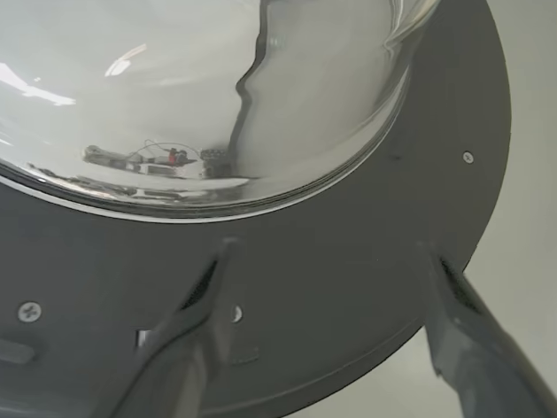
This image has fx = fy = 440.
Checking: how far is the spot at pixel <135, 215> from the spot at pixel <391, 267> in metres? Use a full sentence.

The distance of the spot at pixel <135, 215> from the spot at pixel <391, 267> is about 0.123 m.

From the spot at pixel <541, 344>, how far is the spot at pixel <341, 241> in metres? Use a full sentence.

Going straight from the spot at pixel <541, 344> to the spot at pixel <341, 241> covers 0.436 m.

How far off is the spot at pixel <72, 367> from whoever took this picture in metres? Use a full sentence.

In this image, the depth of the spot at pixel <72, 367> is roughly 0.163 m.

